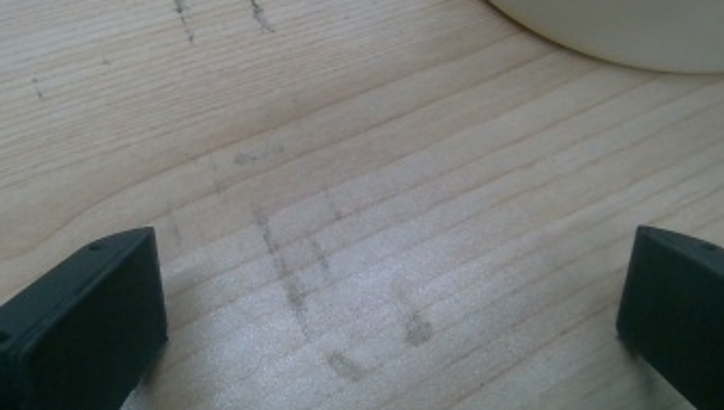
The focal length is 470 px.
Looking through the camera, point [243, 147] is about 12 centimetres away.
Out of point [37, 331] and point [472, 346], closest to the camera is point [37, 331].
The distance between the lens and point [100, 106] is 13 centimetres.
